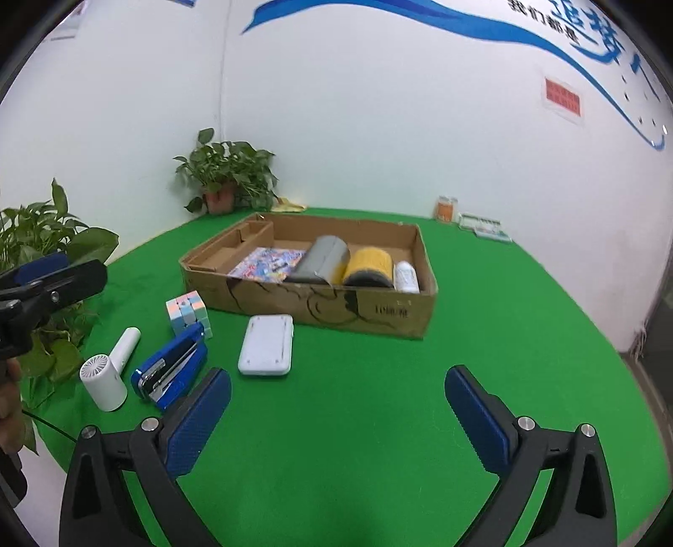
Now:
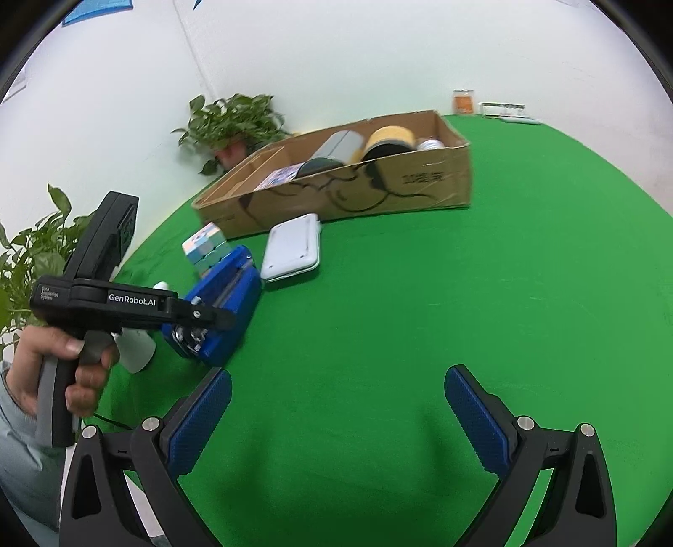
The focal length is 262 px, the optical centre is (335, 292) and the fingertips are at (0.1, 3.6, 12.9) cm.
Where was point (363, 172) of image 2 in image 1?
[342, 296]
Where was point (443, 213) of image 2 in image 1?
[398, 343]
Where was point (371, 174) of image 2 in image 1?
[348, 299]
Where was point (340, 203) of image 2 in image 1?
[315, 314]
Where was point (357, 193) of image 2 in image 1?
[332, 310]
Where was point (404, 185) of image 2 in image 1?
[373, 314]
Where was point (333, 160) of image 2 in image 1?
[320, 278]
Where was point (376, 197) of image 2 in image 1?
[347, 317]
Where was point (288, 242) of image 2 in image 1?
[265, 341]
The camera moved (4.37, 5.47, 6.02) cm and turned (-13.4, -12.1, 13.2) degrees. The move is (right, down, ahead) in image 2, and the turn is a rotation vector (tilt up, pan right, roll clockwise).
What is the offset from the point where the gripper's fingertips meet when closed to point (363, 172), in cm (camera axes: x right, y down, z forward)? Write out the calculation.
Match in image 1: (342, 296)
Lens distortion: too large to triangulate
Depth by eye ≈ 29.5 cm
Right of the camera ≈ 3.3 cm
Down from the camera ≈ -14.7 cm
Offset = (right, down, depth) − fingertips = (3.3, -14.7, 29.5) − (0.1, 3.6, 12.9) = (3.2, -18.3, 16.6) cm
Between the fingers? no
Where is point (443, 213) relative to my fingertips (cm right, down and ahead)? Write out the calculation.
Match in image 1: (398, 343)
Lens distortion: too large to triangulate
Depth by eye ≈ 29.2 cm
Right of the camera ≈ 13.2 cm
Down from the camera ≈ -9.6 cm
Offset = (right, down, depth) − fingertips = (13.2, -9.6, 29.2) − (0.1, 3.6, 12.9) = (13.1, -13.2, 16.3) cm
Between the fingers? no
